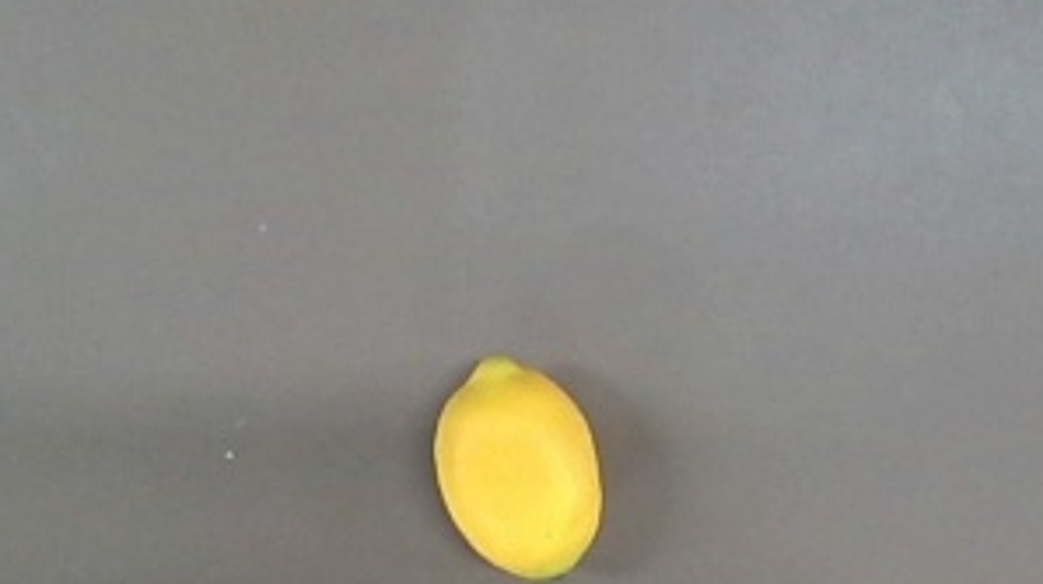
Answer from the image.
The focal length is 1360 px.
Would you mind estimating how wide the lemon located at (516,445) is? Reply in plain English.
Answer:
Probably around 0.063 meters.
